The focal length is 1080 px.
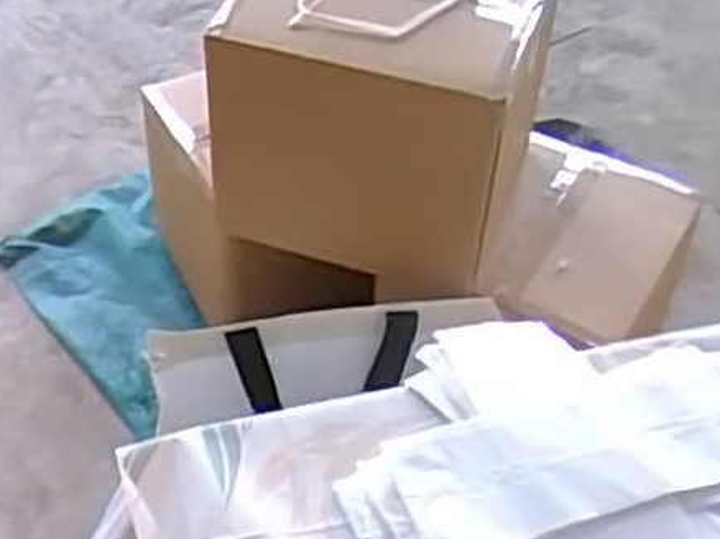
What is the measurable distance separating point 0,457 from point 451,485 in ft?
2.650

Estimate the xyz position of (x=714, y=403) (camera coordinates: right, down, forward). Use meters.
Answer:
(0.220, 0.083, 0.699)

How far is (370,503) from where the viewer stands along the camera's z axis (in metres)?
0.634

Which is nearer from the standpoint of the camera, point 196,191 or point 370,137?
point 370,137

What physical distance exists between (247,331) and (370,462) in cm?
42.8

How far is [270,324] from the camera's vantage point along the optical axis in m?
1.083

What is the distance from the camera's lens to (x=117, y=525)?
121.3 centimetres

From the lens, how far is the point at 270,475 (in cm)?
65.9

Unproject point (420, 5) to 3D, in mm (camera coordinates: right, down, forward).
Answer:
(56, -248, 1016)

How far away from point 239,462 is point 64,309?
2.706 ft

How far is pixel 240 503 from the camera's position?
0.639 meters

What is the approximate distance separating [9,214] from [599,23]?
109.5 centimetres

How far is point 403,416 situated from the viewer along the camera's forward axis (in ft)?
2.259

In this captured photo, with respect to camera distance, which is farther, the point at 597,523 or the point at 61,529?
the point at 61,529

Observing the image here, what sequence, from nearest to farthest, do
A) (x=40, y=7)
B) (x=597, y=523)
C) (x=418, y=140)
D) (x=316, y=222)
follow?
(x=597, y=523) < (x=418, y=140) < (x=316, y=222) < (x=40, y=7)

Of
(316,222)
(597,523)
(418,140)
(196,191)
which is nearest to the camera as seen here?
(597,523)

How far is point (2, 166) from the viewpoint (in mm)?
1624

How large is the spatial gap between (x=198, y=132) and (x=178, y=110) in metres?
0.040

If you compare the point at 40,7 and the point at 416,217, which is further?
the point at 40,7

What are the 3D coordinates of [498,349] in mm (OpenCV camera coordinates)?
(91, 52, 729)

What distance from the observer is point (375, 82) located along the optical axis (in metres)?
0.970

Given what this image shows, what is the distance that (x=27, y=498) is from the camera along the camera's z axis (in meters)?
1.245

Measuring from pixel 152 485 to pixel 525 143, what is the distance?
752mm
